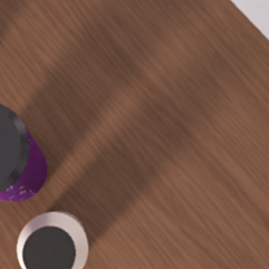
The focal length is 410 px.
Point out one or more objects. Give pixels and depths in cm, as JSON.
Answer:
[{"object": "bottle", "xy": [53, 248], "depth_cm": 22.4}]

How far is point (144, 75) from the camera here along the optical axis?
0.366m

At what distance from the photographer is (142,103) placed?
361mm

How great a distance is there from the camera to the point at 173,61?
37.2 cm

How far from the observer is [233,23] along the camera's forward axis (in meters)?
0.385

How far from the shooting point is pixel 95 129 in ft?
1.154
